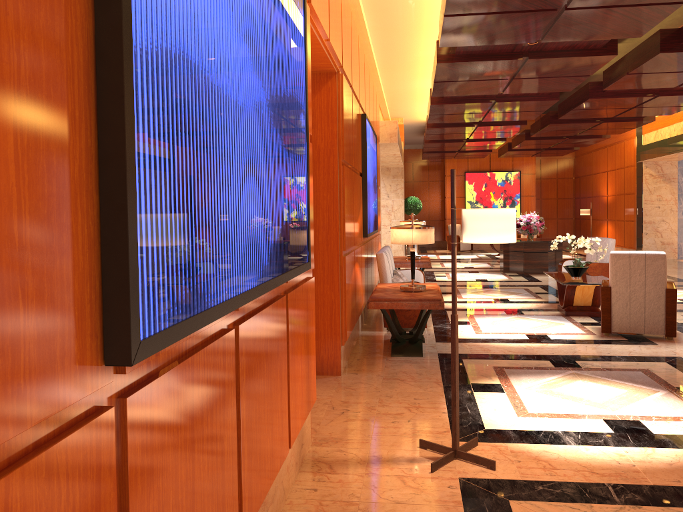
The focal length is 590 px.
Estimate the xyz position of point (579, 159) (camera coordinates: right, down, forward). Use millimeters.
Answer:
(9090, -2773, 22531)

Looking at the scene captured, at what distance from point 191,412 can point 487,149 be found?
17.2 meters

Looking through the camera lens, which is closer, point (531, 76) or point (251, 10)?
point (251, 10)

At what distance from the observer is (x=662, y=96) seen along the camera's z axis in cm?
981

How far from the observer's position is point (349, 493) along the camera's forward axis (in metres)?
2.99

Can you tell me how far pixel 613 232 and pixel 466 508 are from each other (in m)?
17.9

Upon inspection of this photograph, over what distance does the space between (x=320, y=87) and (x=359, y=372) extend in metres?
2.53

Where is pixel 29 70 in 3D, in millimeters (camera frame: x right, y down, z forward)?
(-493, -256, 932)

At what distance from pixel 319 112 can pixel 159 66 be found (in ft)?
12.7

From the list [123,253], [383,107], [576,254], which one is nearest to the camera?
[123,253]

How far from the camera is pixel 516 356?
576 centimetres

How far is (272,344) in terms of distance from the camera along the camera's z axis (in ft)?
8.20

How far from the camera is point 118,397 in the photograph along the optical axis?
124 centimetres

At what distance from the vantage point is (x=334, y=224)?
5.13 meters

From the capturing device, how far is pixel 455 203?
334 cm

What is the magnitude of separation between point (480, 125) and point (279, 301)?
36.8ft

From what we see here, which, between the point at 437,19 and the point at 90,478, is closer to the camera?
the point at 90,478

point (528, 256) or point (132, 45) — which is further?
point (528, 256)

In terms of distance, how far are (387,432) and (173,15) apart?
10.2 feet

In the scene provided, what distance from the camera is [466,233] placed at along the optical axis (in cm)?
329

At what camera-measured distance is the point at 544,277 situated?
12461mm

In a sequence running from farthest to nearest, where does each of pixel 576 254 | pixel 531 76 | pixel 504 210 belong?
pixel 576 254 > pixel 531 76 > pixel 504 210

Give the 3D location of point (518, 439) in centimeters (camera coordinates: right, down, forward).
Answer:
(110, 128, 367)
